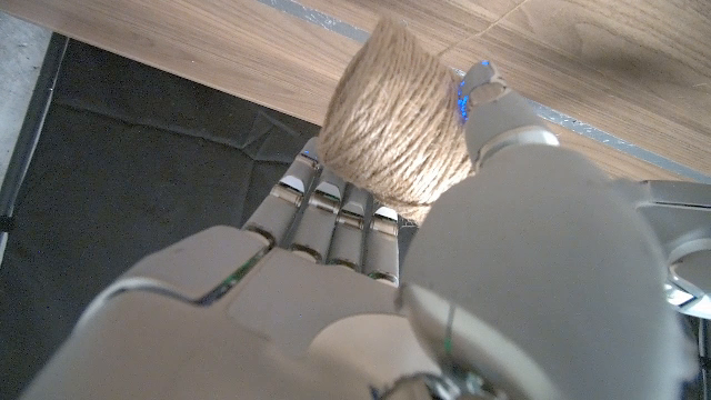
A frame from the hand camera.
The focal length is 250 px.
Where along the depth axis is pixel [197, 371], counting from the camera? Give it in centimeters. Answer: 4.4 centimeters.
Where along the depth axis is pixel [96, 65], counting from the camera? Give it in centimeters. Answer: 48.1 centimeters.
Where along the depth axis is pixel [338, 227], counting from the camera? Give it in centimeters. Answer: 11.5 centimeters.
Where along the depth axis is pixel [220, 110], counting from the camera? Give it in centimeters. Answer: 50.9 centimeters.
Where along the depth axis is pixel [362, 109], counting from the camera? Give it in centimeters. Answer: 10.2 centimeters.
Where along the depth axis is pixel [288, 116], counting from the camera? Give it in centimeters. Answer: 52.6 centimeters.
